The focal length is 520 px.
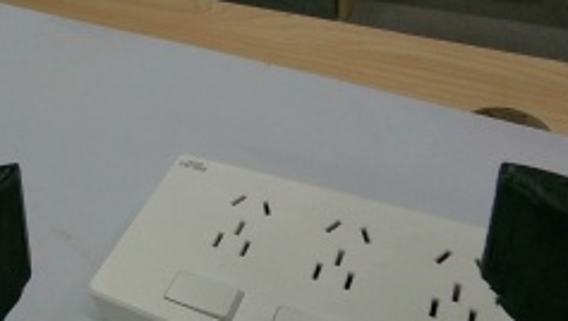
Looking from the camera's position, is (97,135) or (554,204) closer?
(554,204)

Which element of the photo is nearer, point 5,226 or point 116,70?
point 5,226

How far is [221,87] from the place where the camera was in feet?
1.111

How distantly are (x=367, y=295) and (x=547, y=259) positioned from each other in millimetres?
119

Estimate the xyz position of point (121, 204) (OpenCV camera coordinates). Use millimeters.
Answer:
(-88, 24, 271)

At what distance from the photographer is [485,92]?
1.161 feet

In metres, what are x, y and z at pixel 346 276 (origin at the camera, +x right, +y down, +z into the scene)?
(0.023, 0.045, 0.208)

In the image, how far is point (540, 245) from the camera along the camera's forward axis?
8.9cm

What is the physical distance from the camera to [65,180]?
0.936 feet

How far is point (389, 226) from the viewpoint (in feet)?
0.736

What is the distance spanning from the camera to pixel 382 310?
19.7 cm

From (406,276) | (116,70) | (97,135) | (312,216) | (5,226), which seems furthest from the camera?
(116,70)

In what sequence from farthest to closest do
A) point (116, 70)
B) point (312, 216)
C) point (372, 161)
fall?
point (116, 70), point (372, 161), point (312, 216)

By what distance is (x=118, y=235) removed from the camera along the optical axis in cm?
25.7

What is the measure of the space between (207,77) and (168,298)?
0.182 meters

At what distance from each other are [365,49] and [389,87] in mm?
48

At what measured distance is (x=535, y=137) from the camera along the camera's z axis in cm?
29.2

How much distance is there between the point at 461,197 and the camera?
0.266 m

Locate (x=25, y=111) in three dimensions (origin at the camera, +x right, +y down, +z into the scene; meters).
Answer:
(-0.176, -0.033, 0.333)

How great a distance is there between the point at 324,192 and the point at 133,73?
0.188 meters

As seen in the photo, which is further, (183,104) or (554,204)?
(183,104)

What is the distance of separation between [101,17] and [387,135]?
29.7 centimetres

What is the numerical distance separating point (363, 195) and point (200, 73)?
0.148 metres
